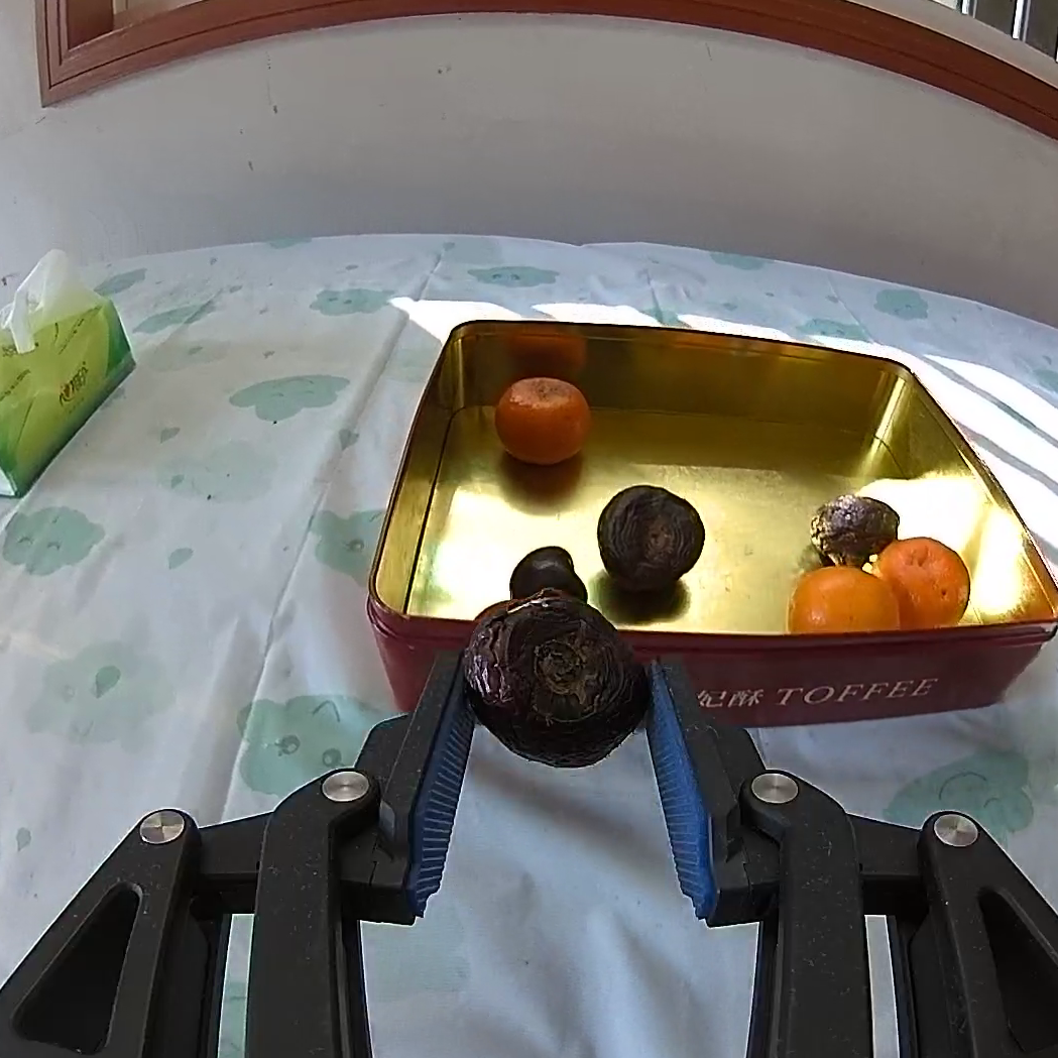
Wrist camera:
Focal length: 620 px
Query: Ignore everything else; how wide is the dark wrinkled fruit @ (551,678)?
Result: That'd be about 0.03 metres.
Query: In terms of depth, which comes first from the camera: the soft green tissue pack @ (51,354) or the dark wrinkled fruit @ (551,678)?
Result: It's the dark wrinkled fruit.
